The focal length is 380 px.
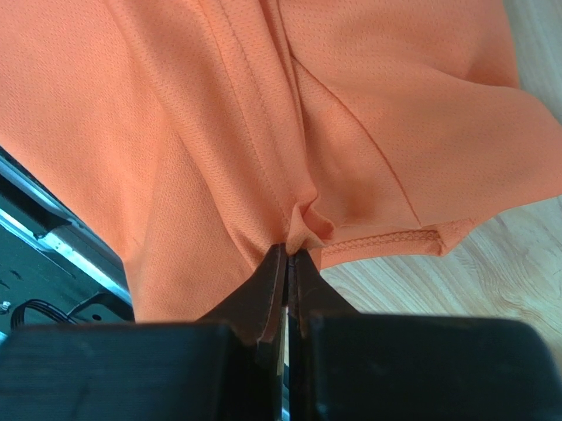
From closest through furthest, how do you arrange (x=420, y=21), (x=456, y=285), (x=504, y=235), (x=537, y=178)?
(x=420, y=21) < (x=537, y=178) < (x=504, y=235) < (x=456, y=285)

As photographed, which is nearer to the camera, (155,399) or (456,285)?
(155,399)

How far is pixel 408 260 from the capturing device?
201 millimetres

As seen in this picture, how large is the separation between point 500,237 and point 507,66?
0.283ft

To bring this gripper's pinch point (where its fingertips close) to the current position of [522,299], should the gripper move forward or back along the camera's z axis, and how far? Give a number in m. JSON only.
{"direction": "forward", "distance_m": 0.058}

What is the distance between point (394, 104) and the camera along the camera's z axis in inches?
5.74

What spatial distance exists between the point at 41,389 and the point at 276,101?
0.421ft

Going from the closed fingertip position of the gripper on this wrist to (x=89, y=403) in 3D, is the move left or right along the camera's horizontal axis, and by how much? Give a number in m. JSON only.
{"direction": "left", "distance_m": 0.017}

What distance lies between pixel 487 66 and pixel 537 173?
0.158ft

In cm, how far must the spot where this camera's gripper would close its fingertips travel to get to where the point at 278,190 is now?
2.5

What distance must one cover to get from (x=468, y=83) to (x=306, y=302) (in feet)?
0.350

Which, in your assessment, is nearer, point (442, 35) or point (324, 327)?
point (324, 327)

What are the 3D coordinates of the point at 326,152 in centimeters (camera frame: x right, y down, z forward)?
(1.9, -2.4, 15.8)

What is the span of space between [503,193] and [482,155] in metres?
0.020

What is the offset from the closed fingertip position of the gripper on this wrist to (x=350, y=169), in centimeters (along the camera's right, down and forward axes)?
(2.8, -3.4, 1.0)

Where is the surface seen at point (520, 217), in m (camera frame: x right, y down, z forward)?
(0.115, 0.004, 0.178)

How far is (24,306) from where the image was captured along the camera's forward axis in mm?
252

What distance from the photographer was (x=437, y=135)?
148 millimetres

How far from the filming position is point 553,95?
0.145 m

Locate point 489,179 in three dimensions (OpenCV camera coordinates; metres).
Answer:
(0.085, -0.013, 0.152)

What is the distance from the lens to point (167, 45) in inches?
5.40

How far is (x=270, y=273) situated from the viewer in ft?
0.356

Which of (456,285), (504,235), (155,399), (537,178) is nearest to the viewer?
(155,399)

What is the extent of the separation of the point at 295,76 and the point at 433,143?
0.061m

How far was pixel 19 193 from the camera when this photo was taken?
0.213m

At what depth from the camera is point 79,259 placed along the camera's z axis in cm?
23.0

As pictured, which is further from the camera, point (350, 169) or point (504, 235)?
point (504, 235)
